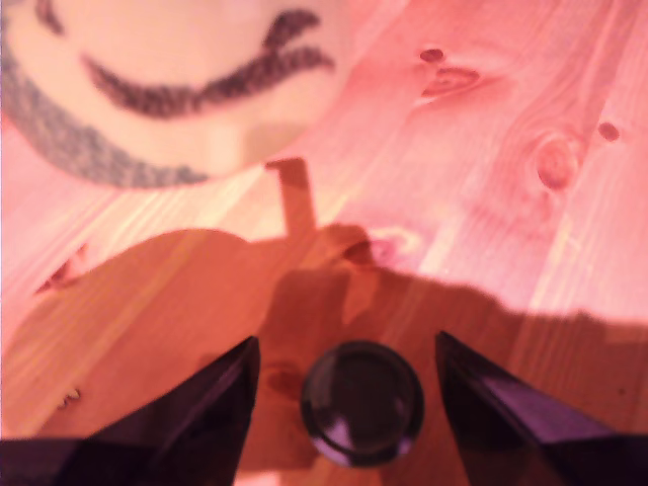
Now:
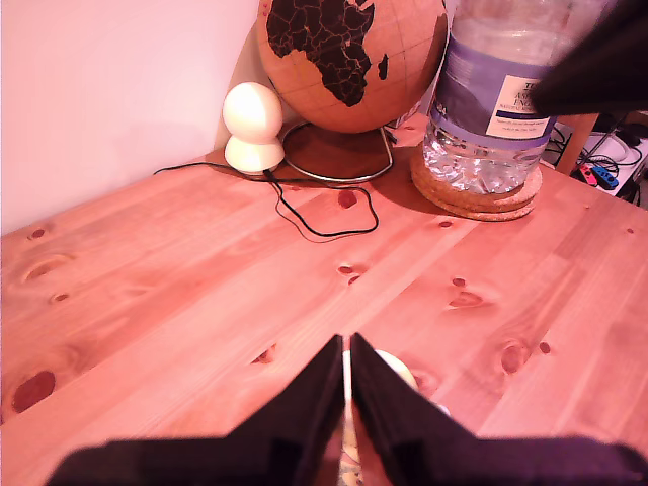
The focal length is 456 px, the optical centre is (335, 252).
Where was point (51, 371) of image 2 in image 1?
out of view
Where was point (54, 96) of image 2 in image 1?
out of view
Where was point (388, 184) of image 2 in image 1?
out of view
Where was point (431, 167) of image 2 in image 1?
out of view
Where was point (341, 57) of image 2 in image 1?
out of view
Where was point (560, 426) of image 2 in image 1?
out of view
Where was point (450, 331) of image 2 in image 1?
[431, 143]
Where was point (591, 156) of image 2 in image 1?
out of view
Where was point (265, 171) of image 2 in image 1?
out of view
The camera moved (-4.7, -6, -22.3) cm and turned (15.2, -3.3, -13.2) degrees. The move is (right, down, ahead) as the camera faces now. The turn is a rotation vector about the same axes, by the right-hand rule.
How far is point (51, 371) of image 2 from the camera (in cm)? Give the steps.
Same point in image 1: out of view, so can't triangulate
Depth by eye ~ 39.7 cm
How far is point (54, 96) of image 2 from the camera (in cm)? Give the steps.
Same point in image 1: out of view, so can't triangulate
Depth by eye ~ 48.1 cm
